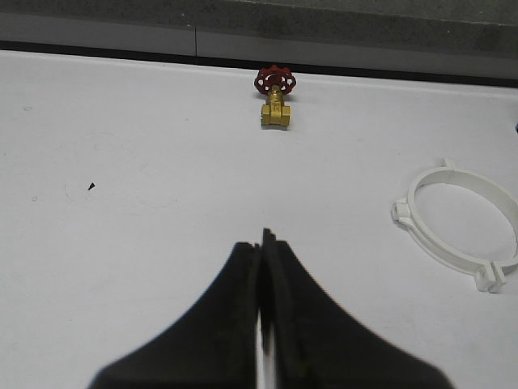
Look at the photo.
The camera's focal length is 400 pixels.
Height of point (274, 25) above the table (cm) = 6.7
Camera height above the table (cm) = 31.7
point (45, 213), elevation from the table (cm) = 0.0
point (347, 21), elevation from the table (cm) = 8.3
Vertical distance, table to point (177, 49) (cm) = 1.6
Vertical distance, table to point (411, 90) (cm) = 0.0
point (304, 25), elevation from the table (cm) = 7.1
